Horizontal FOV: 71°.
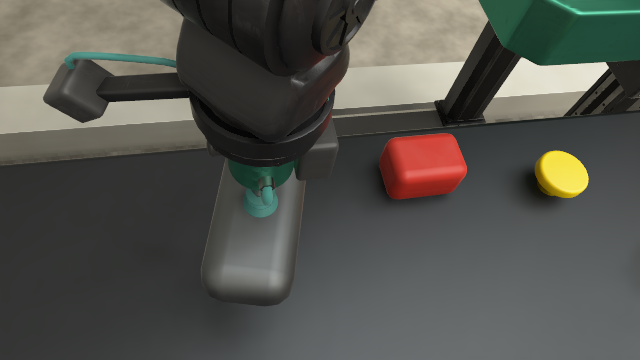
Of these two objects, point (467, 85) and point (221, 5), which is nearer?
point (221, 5)

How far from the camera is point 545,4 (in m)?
0.551

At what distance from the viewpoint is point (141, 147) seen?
4.838ft

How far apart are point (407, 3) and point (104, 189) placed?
1.850 metres

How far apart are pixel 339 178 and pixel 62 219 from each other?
298mm

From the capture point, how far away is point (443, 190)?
0.514 metres

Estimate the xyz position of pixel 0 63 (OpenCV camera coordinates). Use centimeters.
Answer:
(-112.7, -41.1, 158.8)

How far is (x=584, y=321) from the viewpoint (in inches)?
18.77

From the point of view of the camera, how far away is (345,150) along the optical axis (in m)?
0.548

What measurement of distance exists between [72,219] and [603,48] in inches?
26.98

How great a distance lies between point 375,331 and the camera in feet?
1.459

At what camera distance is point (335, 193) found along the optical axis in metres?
0.517

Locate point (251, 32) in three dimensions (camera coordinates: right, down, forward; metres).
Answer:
(-0.021, -0.045, 0.136)

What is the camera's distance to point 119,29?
5.697ft

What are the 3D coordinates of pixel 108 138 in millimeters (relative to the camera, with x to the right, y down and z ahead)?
(-659, -129, 1403)

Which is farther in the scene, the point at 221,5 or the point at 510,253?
the point at 510,253

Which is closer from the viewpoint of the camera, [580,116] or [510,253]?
[510,253]

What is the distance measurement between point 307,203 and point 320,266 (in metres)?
0.074

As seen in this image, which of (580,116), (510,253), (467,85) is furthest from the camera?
(467,85)

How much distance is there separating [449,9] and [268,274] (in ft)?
6.675

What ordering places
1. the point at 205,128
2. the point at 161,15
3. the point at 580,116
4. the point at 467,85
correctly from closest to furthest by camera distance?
the point at 205,128
the point at 580,116
the point at 467,85
the point at 161,15

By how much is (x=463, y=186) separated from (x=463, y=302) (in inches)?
5.61

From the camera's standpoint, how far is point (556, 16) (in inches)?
21.77
